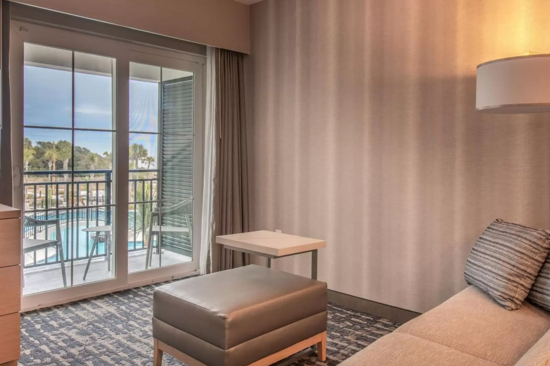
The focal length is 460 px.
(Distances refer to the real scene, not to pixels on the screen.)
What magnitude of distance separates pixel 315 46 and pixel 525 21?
1725 millimetres

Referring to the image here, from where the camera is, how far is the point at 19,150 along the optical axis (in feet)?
11.3

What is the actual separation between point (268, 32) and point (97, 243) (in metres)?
2.54

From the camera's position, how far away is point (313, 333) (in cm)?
257

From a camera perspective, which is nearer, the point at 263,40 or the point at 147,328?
the point at 147,328

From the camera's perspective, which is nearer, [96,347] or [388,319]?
[96,347]

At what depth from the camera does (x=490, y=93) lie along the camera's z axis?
2.40 metres

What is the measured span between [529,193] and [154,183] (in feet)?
10.3

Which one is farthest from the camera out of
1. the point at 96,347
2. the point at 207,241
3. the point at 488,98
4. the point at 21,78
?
the point at 207,241

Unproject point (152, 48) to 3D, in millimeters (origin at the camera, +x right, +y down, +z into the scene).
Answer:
(-1131, -1243, 4241)

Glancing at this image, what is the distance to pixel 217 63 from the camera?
4.46m

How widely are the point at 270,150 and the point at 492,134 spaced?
211cm

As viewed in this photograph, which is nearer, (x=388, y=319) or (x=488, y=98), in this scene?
(x=488, y=98)

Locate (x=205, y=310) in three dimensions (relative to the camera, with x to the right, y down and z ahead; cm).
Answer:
(-33, 61, 217)

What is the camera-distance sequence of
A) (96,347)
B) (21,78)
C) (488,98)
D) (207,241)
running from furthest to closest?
1. (207,241)
2. (21,78)
3. (96,347)
4. (488,98)

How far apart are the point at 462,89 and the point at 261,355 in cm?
221

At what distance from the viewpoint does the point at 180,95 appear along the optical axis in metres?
4.51

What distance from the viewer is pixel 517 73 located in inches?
89.9

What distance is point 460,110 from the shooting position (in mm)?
3135

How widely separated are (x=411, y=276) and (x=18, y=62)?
332 cm

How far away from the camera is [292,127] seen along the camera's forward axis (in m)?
4.28

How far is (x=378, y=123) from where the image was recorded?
3.60 metres

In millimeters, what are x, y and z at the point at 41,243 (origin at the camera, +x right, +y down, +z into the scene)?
(-1835, 477, 3594)
